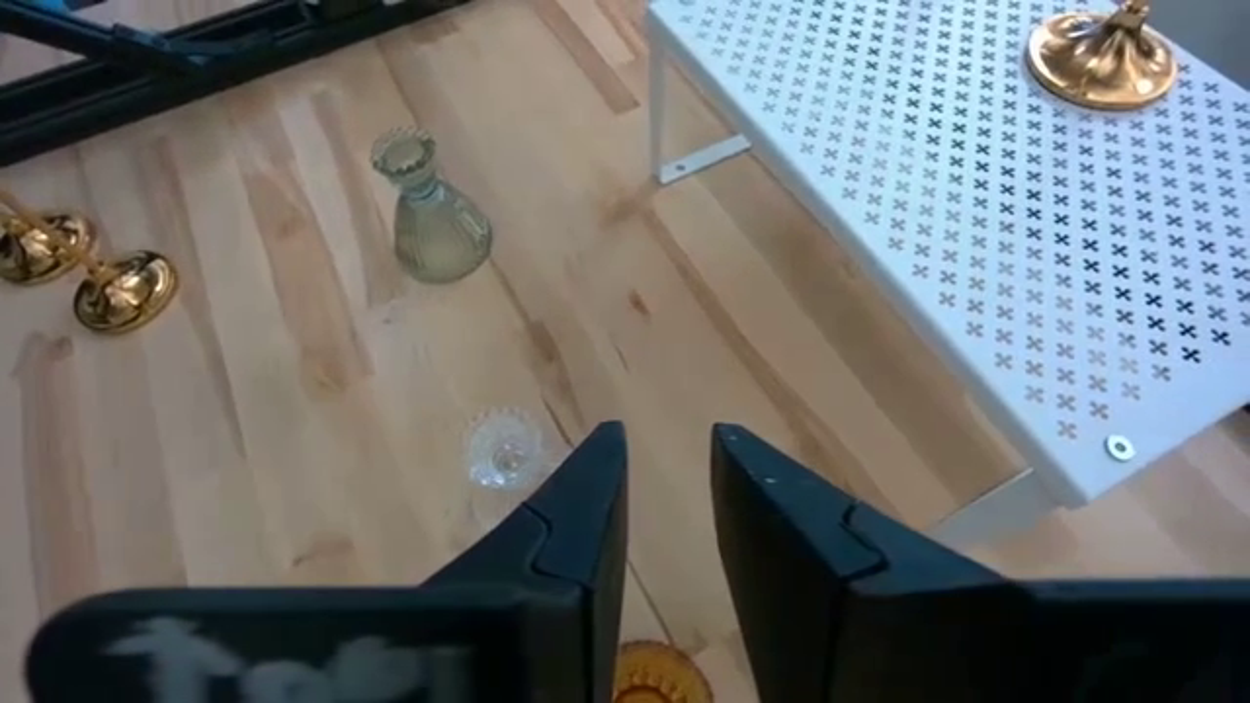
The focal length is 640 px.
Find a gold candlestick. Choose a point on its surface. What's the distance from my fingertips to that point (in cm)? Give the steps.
Where the fingertips would meet: pixel (683, 453), depth: about 10.9 cm
Gold candlestick: pixel (1100, 59), depth: about 29.9 cm
Forward = object depth - fingertip depth = 29.9 - 10.9 = 19.0 cm
Right of the fingertips: about 21.8 cm
Down from the fingertips: about -15.5 cm
Straight-line distance = sqrt(forward^2 + right^2 + down^2) = sqrt(19.0^2 + 21.8^2 + (-15.5)^2) = 32.8 cm
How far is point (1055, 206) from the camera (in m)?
0.277
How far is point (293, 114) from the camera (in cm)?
52.6
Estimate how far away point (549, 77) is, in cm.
53.1
